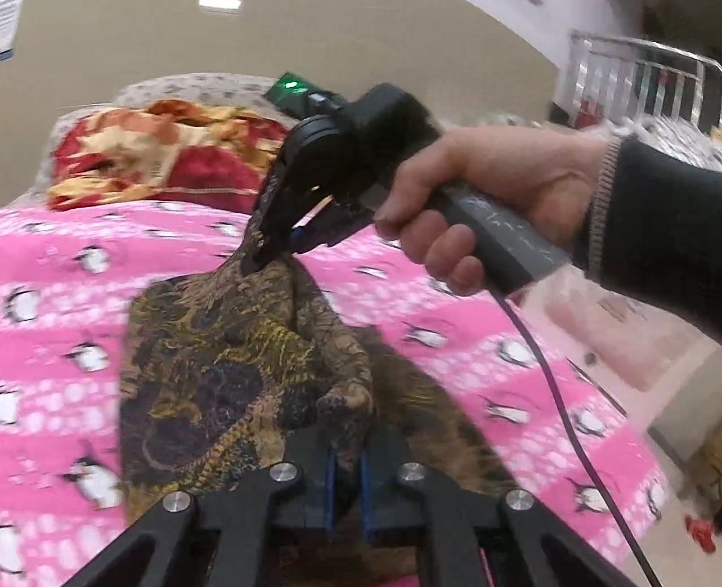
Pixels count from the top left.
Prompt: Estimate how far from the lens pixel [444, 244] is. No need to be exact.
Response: 17cm

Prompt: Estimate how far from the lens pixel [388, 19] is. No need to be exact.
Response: 112cm

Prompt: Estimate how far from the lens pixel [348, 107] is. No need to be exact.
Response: 17cm

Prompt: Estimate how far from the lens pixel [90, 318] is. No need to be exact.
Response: 28cm

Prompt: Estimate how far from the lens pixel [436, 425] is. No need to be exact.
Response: 26cm

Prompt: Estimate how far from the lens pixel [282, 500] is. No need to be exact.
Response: 7cm

